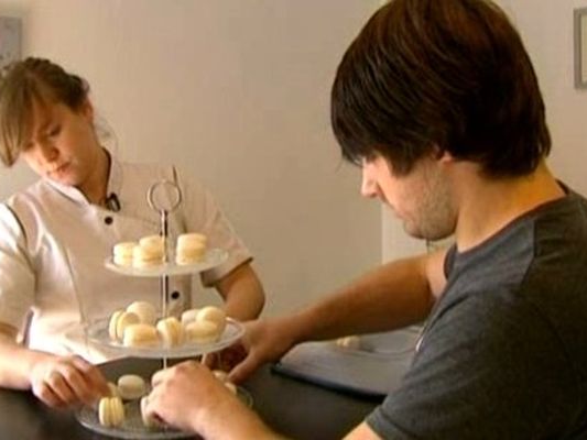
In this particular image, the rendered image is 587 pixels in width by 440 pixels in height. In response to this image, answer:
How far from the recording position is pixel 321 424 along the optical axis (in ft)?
3.72

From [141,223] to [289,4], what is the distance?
125 cm

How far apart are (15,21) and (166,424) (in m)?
1.40

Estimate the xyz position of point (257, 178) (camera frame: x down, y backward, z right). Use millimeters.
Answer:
(-132, -2805, -116)

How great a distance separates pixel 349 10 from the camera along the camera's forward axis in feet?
9.99

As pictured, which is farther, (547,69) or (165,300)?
(547,69)

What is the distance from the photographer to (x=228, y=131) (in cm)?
271

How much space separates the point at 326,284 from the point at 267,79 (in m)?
0.76

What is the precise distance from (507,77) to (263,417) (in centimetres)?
56

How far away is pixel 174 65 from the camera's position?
100 inches

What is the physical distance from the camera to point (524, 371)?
0.76m

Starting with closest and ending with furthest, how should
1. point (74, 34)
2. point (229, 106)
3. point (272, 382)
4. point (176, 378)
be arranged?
point (176, 378) → point (272, 382) → point (74, 34) → point (229, 106)

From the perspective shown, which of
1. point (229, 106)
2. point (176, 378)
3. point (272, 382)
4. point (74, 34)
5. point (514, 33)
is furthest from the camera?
point (229, 106)

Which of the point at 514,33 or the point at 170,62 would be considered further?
the point at 170,62

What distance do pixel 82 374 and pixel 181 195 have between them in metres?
0.76

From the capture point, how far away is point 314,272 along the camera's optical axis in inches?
120

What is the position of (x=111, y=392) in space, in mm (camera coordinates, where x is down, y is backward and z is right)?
(240, -1226, -253)

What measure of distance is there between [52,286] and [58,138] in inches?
11.8

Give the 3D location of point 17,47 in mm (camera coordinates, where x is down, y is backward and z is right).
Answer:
(-426, -2175, -683)

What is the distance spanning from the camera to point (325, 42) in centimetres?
298

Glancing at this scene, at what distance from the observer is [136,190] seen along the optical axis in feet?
6.24

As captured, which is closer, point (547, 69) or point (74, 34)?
point (74, 34)

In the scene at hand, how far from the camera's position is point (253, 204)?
280cm
